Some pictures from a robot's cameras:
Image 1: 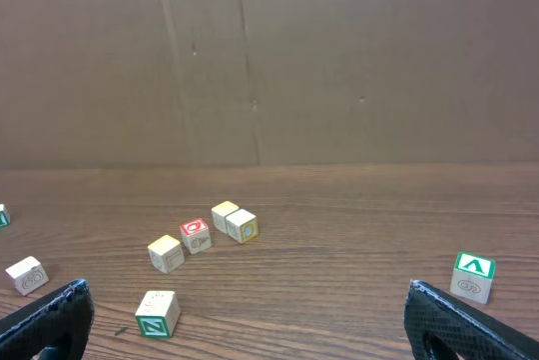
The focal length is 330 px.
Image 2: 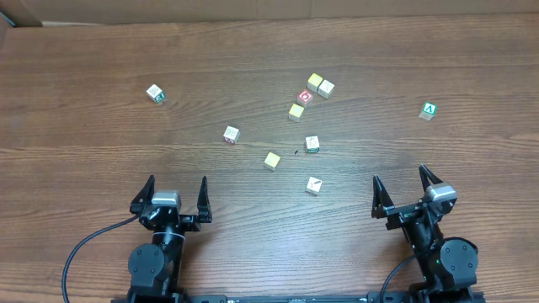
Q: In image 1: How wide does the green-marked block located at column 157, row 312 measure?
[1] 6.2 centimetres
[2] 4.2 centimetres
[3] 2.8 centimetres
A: 2
